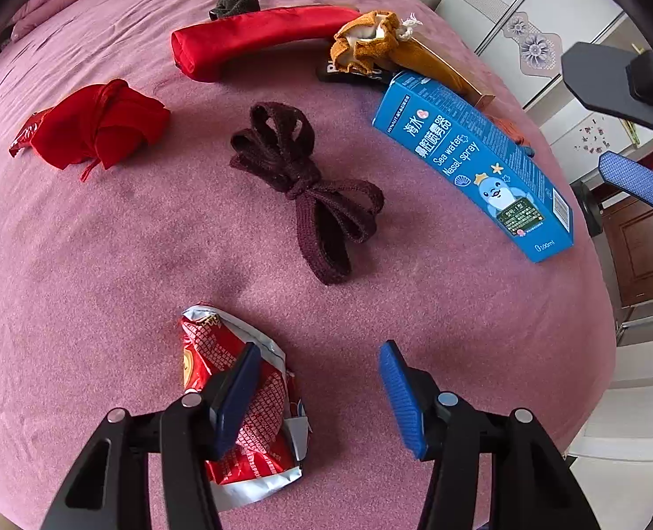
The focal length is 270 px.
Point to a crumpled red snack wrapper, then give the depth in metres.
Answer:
[253, 411], 0.094 metres

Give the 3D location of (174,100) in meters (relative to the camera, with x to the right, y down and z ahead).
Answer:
(-0.113, -0.127, 0.154)

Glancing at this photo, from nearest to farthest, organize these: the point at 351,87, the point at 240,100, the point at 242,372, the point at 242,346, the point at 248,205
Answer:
the point at 242,372 < the point at 242,346 < the point at 248,205 < the point at 240,100 < the point at 351,87

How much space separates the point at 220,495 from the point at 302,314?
103 millimetres

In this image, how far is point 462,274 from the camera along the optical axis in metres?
0.158

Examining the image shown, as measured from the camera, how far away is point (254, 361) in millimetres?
101

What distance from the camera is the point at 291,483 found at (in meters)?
0.103

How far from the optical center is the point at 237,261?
13.6 cm

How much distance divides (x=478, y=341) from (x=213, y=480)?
6.61 inches

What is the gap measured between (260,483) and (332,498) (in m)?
0.042

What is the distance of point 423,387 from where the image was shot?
8.2 centimetres

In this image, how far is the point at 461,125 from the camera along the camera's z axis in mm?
143

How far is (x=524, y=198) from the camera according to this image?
14.7 cm

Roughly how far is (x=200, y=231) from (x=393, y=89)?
15.1cm

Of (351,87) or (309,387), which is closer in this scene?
(309,387)

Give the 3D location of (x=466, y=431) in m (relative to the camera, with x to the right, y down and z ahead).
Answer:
(0.039, 0.045, 0.057)

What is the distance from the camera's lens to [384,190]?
0.164 m

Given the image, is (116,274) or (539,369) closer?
(116,274)
